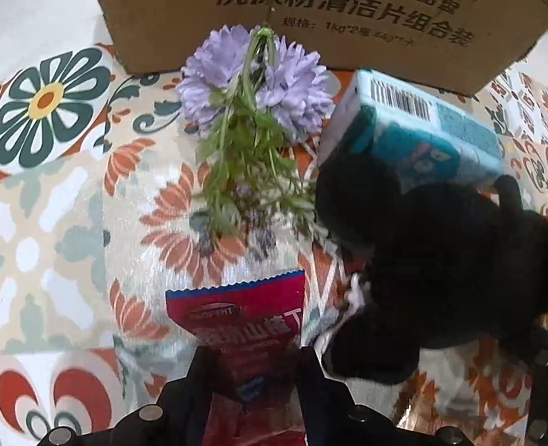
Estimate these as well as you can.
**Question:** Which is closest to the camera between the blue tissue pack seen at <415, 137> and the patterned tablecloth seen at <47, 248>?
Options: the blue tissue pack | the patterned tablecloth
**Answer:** the blue tissue pack

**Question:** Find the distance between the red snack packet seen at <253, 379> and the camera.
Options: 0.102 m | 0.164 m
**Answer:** 0.102 m

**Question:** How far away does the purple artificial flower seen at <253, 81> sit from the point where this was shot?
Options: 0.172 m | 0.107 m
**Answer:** 0.107 m

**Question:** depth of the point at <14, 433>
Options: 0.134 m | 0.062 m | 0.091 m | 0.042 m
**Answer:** 0.091 m

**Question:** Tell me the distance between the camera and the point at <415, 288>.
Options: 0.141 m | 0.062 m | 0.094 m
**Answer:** 0.094 m

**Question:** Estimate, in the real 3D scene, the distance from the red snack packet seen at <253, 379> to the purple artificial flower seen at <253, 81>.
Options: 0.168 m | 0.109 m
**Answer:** 0.109 m

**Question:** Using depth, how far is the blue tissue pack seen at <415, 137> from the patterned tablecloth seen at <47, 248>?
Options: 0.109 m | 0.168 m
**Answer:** 0.168 m

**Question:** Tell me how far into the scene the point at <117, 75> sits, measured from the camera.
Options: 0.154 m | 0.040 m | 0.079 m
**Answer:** 0.154 m

